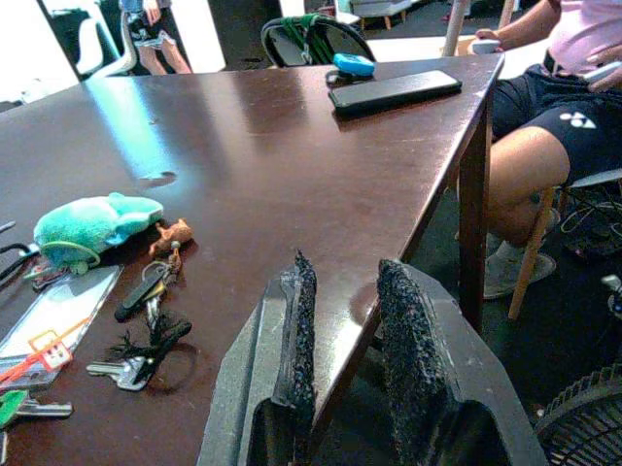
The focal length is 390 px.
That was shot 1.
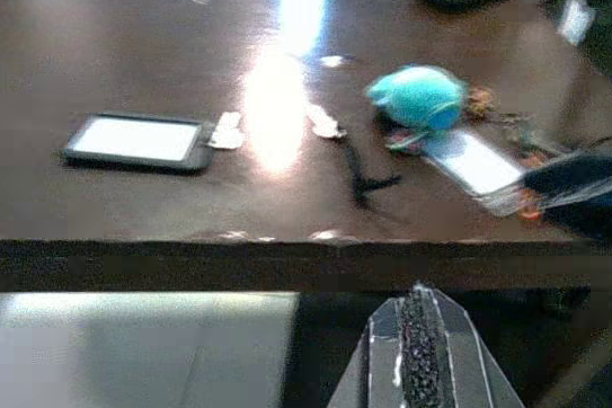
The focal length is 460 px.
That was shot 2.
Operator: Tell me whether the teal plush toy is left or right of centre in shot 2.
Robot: right
